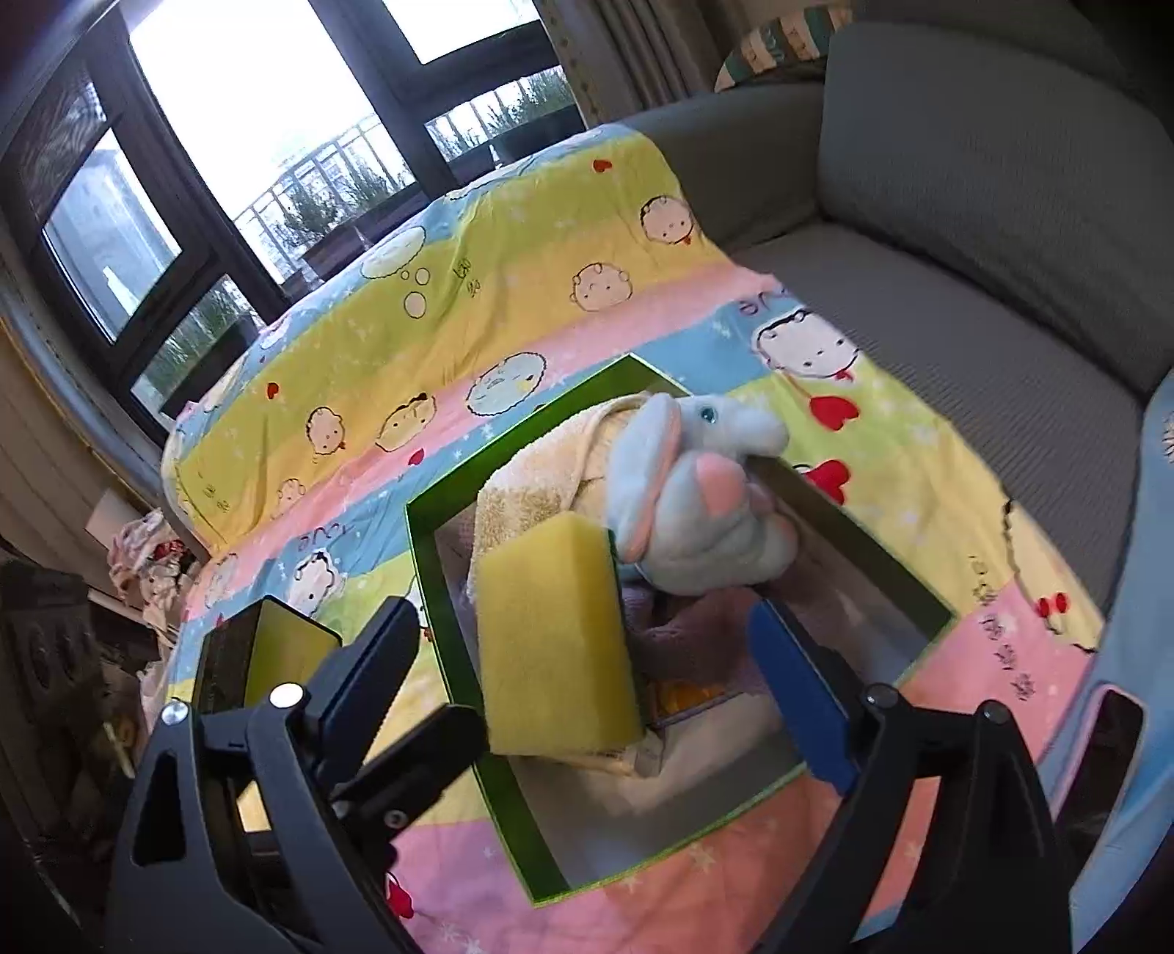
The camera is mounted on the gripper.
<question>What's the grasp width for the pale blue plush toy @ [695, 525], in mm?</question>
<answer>The pale blue plush toy @ [695, 525]: about 69mm.</answer>
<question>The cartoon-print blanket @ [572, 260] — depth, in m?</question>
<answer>That's 0.519m.</answer>
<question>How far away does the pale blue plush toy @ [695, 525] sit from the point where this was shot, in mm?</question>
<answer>Its depth is about 165mm.</answer>
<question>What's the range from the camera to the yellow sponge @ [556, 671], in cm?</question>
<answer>The depth is 15.2cm.</answer>
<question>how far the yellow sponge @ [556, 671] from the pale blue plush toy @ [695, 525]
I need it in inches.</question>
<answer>Estimated: 2.9in.</answer>
